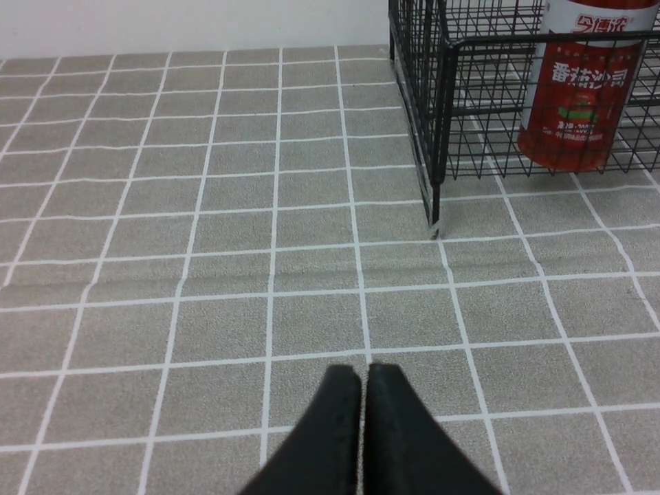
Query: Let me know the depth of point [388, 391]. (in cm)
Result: In this image, the depth of point [388, 391] is roughly 10.0 cm.
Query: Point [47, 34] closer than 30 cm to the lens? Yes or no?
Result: No.
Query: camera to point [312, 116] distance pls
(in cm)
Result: Point [312, 116] sits 47.3 cm from the camera.
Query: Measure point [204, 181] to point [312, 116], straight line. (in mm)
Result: The Euclidean distance from point [204, 181] to point [312, 116] measures 108 mm.
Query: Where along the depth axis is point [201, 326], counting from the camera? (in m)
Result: The estimated depth of point [201, 326] from the camera is 0.313 m.
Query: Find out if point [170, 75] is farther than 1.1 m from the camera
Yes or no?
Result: No.
